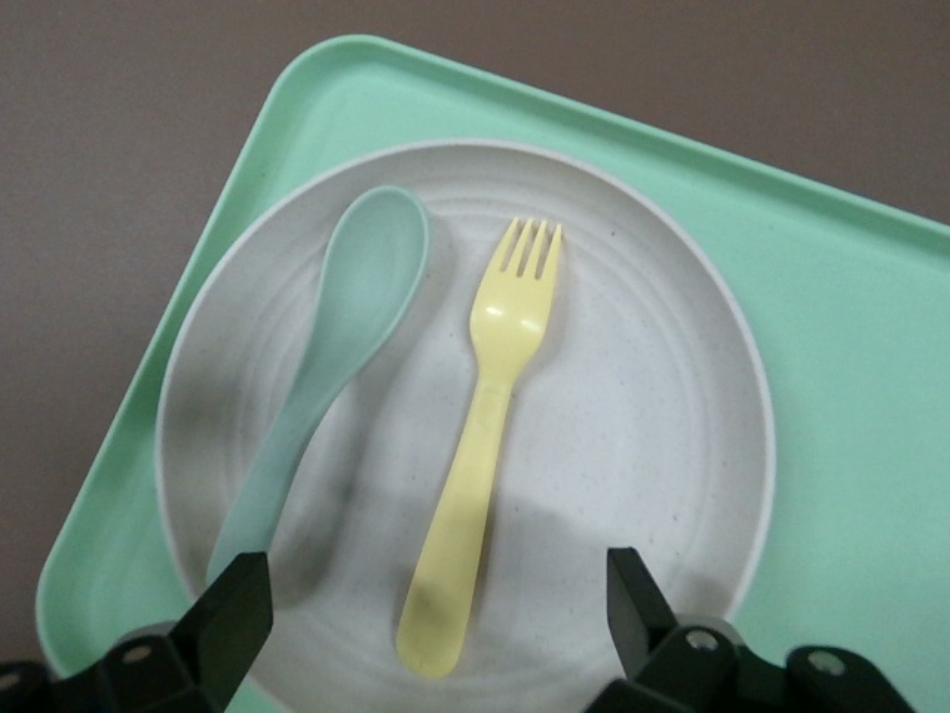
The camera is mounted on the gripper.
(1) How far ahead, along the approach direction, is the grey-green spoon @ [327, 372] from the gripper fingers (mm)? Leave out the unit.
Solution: 30
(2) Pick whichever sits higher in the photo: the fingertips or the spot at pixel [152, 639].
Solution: the fingertips
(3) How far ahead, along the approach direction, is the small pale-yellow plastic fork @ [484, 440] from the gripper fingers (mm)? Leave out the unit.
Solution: 31
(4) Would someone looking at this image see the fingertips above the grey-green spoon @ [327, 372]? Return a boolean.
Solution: false
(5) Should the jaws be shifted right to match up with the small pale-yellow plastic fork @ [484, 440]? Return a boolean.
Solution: true
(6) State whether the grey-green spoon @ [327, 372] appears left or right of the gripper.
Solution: left
